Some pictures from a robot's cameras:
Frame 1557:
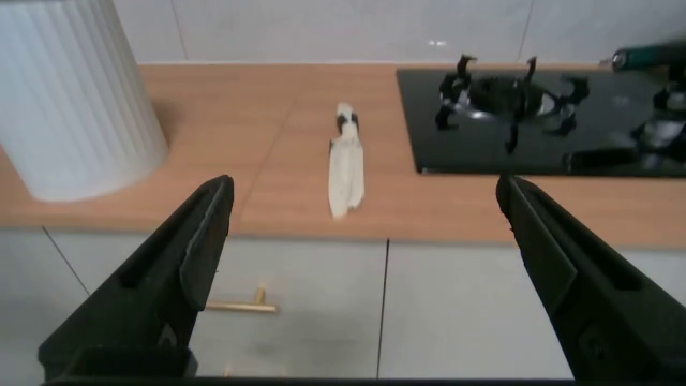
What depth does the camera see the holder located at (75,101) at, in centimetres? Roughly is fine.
~34 cm
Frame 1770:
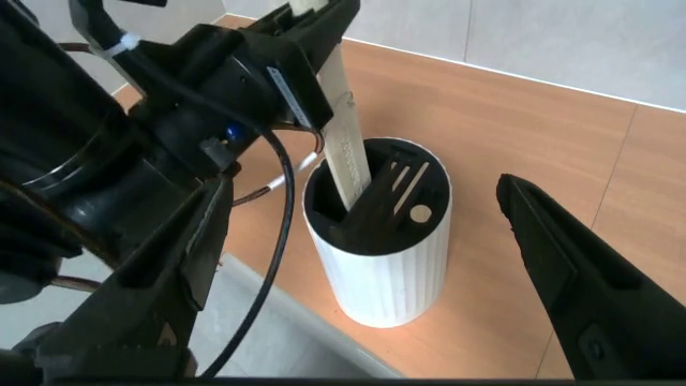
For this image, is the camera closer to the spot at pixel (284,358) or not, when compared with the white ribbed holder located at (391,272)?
No
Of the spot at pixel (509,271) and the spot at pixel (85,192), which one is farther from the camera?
The spot at pixel (509,271)
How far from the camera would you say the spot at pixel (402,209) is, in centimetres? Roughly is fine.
~35 cm
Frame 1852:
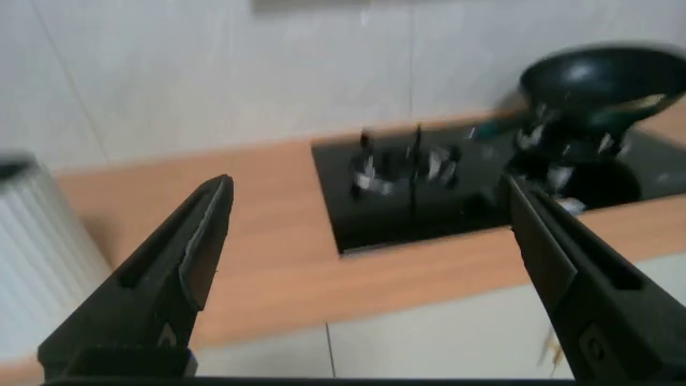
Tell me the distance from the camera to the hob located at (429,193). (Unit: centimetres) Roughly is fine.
~65 cm
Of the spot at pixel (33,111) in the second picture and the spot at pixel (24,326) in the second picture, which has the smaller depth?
The spot at pixel (33,111) in the second picture
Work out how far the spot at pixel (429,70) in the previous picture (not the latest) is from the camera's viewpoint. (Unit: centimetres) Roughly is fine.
~81 cm
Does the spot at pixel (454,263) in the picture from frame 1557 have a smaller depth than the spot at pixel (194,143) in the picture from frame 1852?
Yes
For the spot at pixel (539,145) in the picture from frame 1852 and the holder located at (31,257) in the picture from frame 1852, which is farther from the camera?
The spot at pixel (539,145) in the picture from frame 1852
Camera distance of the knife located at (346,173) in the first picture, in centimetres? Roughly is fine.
~41 cm
